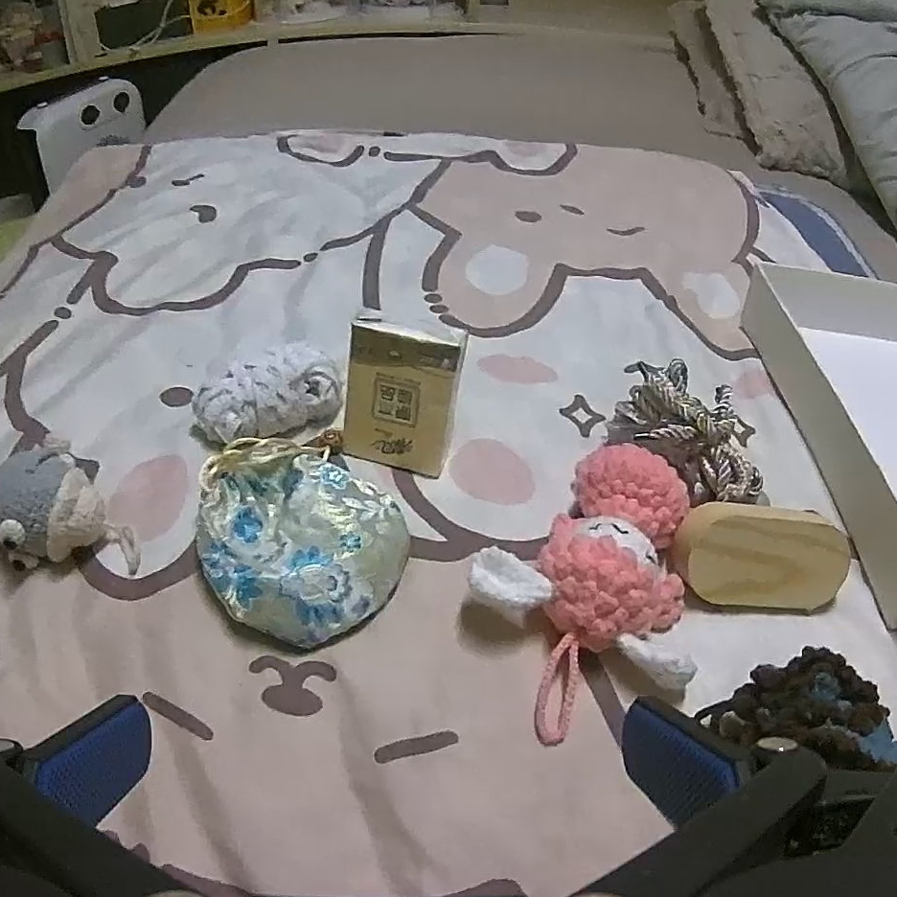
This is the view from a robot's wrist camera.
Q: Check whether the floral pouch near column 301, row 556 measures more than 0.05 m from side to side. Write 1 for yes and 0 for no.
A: 1
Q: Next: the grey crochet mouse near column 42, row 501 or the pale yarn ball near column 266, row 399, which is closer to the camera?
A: The grey crochet mouse is closer to the camera.
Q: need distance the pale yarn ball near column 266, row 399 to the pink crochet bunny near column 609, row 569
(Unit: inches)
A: Estimated: 7.7 in.
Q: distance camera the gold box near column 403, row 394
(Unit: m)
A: 0.339 m, roughly.
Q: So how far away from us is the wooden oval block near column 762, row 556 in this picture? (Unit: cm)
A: Its depth is about 29.7 cm.
